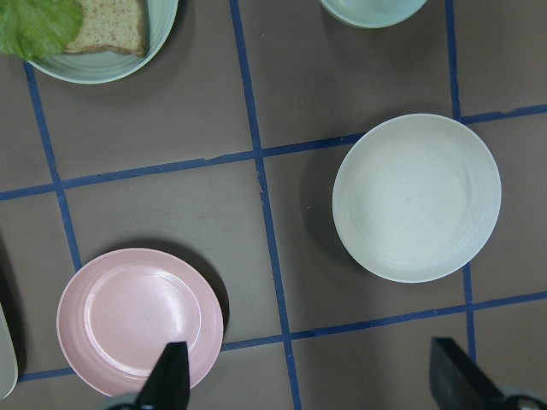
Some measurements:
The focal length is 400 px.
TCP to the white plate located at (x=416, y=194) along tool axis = 0.33 m
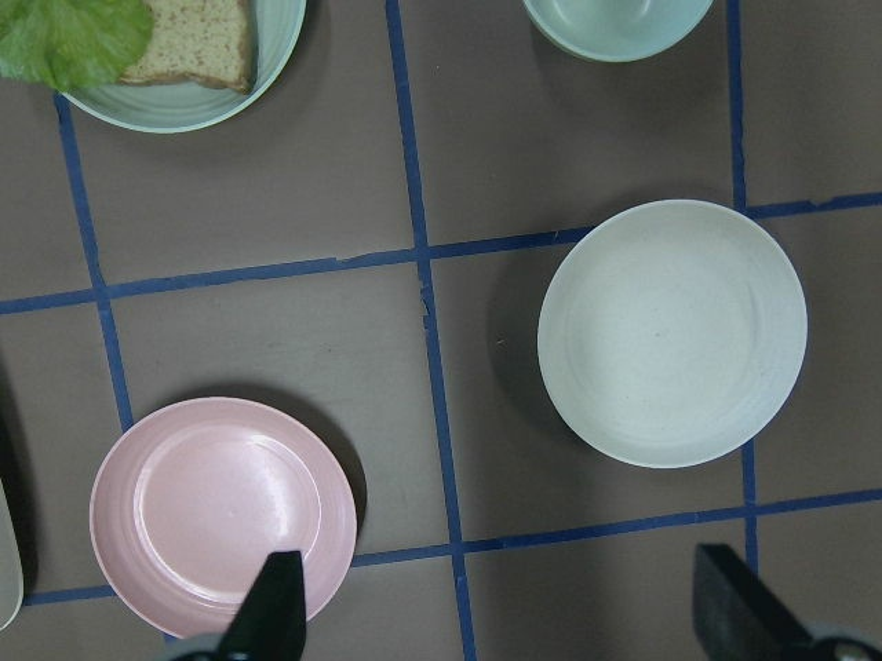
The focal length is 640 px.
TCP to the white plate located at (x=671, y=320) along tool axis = 0.34 m
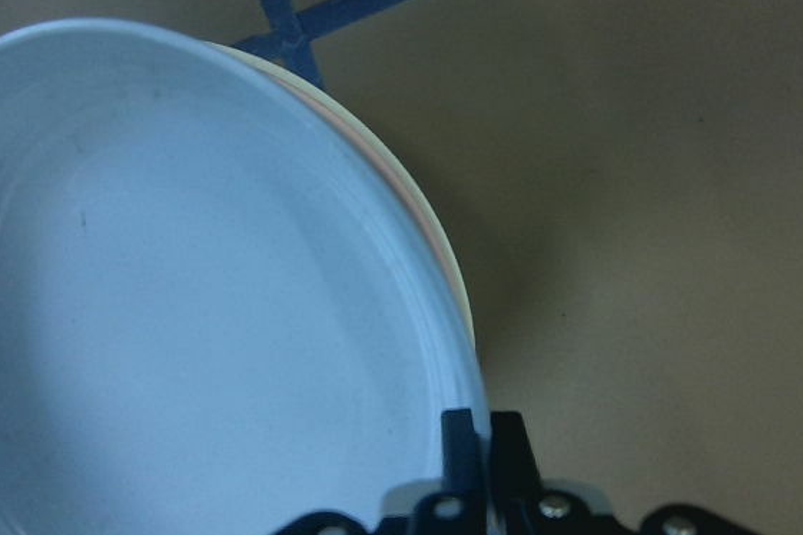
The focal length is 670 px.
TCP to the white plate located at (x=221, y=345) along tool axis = 0.04 m
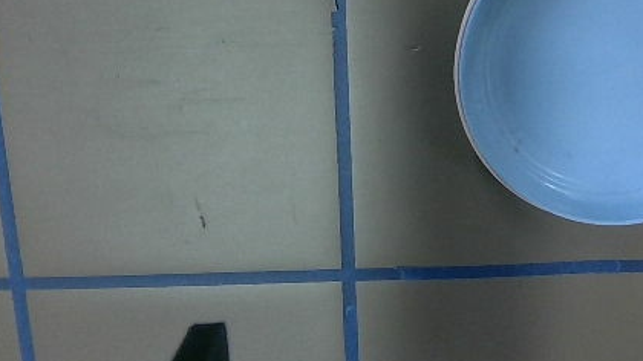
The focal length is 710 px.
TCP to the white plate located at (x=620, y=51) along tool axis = 0.33 m
